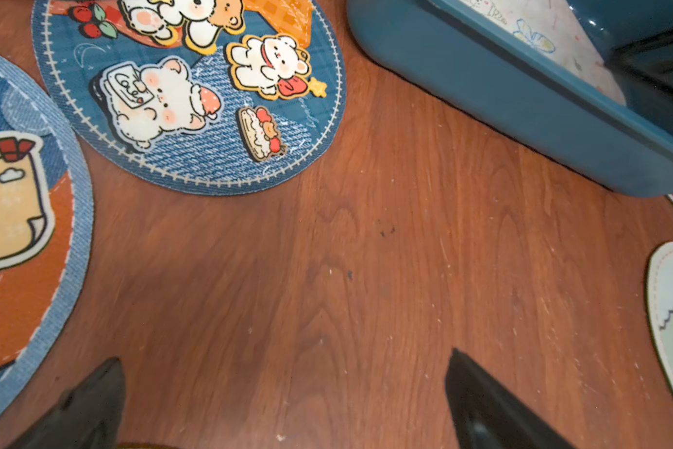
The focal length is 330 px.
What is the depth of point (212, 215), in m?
0.16
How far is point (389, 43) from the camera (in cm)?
21.6
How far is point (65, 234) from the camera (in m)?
0.14
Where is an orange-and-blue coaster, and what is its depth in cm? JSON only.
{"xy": [193, 75], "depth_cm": 18.5}
